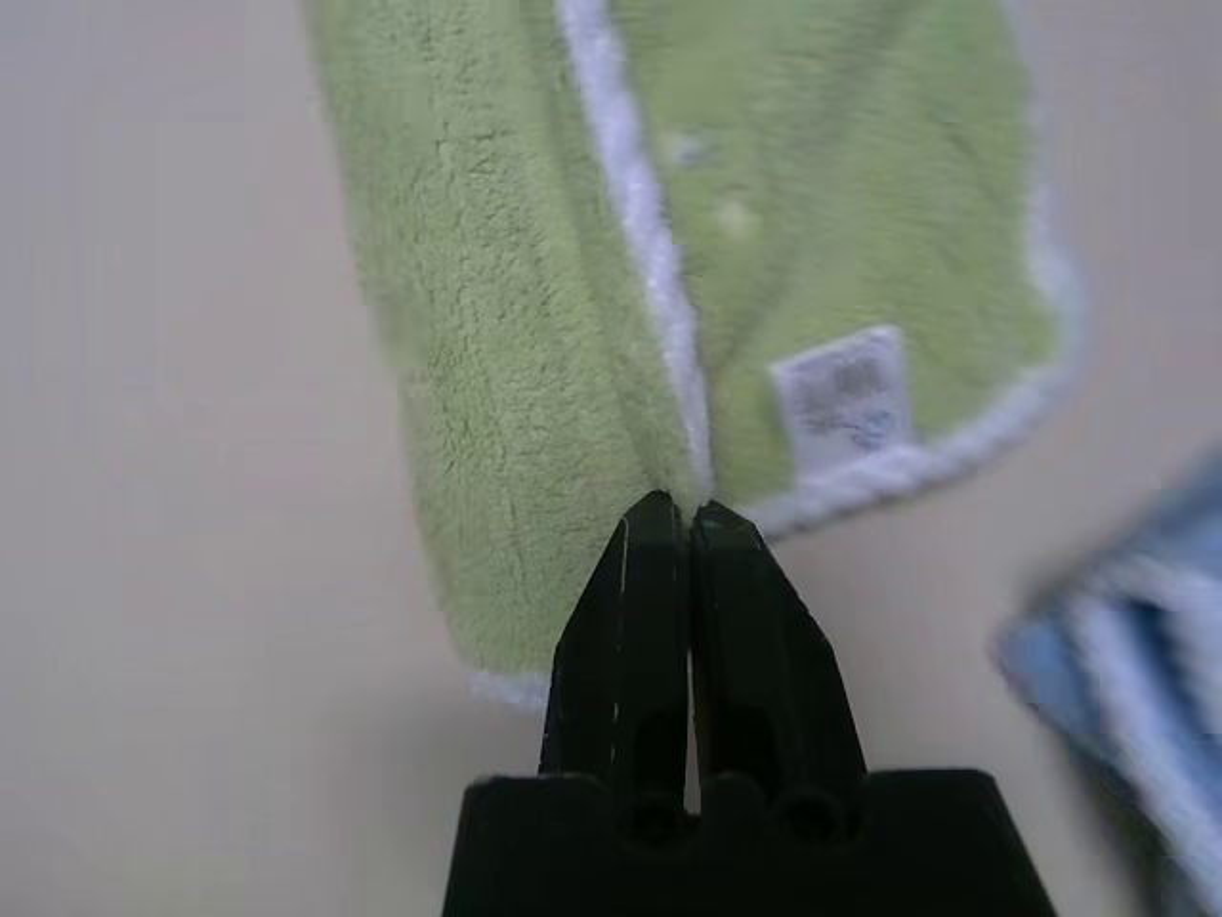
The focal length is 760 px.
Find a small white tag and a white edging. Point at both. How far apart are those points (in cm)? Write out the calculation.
Small white tag: pixel (842, 392), depth ≈ 17.8 cm
White edging: pixel (596, 48), depth ≈ 14.9 cm
Gap in the image plane ≈ 8.8 cm
Depth gap = 17.8 - 14.9 = 2.9 cm
Distance = √(gap in the image plane² + depth gap²) = √(8.8² + 2.9²) = 9.3 cm
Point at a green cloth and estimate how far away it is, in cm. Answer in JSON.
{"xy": [842, 151], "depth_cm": 18.2}
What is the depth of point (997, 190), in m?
0.19
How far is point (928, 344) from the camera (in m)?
0.18
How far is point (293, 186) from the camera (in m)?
0.15
